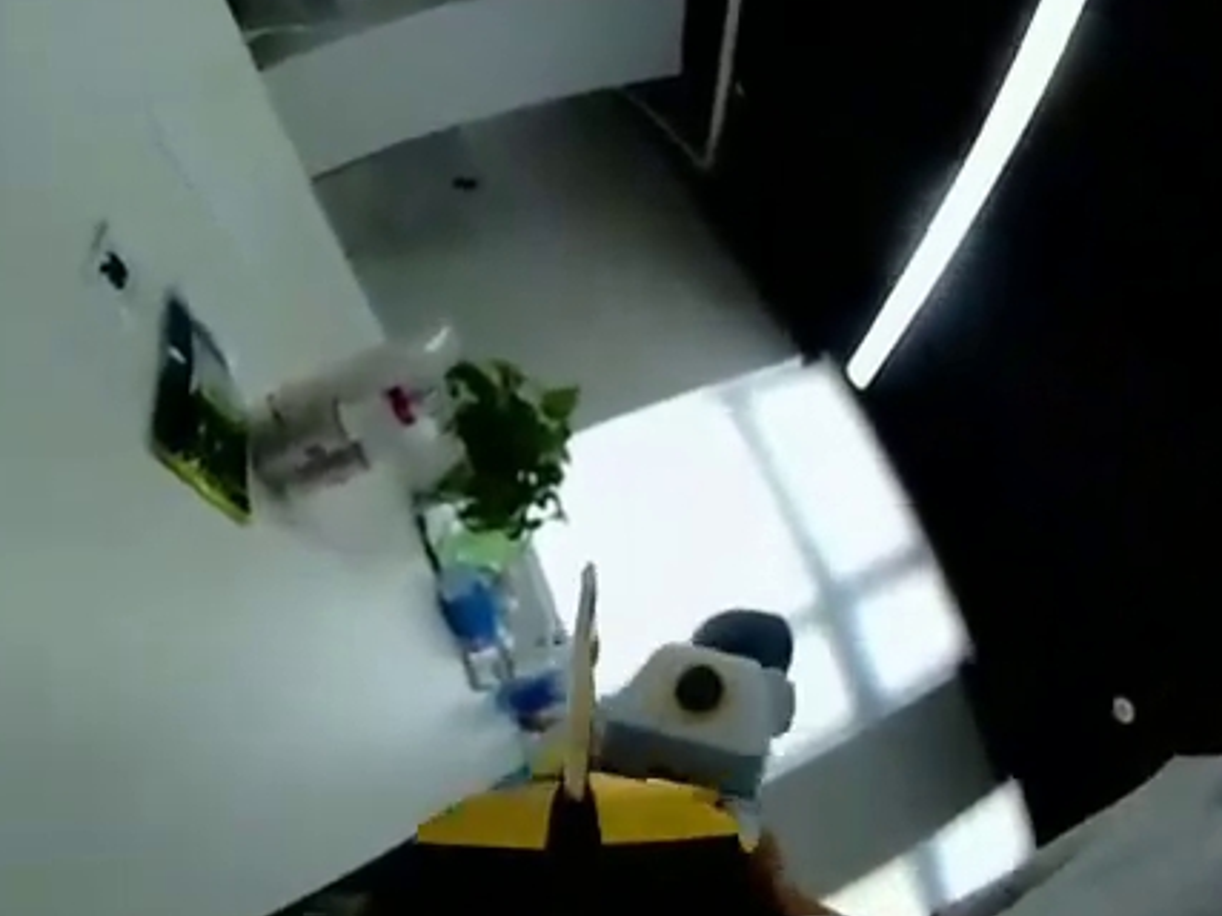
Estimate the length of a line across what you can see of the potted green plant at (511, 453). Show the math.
Actual span: about 21.4 cm
Opposite edges: (462, 446), (564, 462)
Span in the image = sqrt((564 - 462)^2 + (462 - 446)^2) = 103 px
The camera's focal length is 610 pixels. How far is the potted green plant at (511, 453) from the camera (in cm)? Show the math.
Depth = focal length * actual span / span in the image = 610 * 21.4 / 103 = 126.7 cm
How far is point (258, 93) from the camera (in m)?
0.747
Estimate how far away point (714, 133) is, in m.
2.885
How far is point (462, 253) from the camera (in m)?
3.018
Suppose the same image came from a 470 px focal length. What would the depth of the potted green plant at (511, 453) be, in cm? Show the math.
Depth = focal length * actual span / span in the image = 470 * 21.4 / 103 = 97.7 cm
